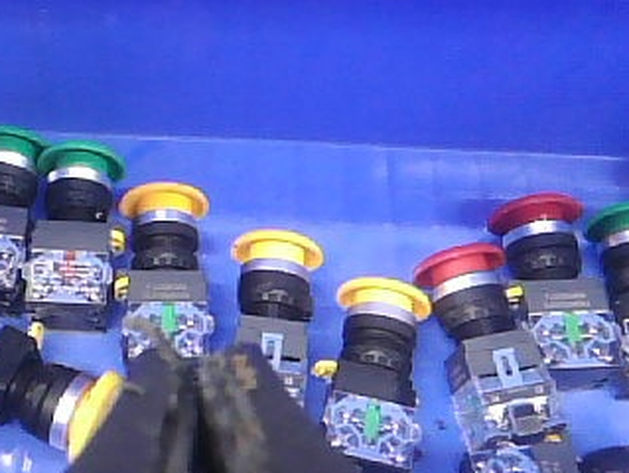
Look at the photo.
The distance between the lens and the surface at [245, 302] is 38.5 centimeters.
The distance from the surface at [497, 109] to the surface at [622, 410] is 13.6 centimeters.
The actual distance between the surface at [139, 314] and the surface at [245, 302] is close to 4.3 centimeters.
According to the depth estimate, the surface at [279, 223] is 43.8 centimeters from the camera.
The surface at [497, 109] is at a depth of 44.3 centimeters.
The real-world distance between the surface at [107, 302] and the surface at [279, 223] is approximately 9.2 centimeters.
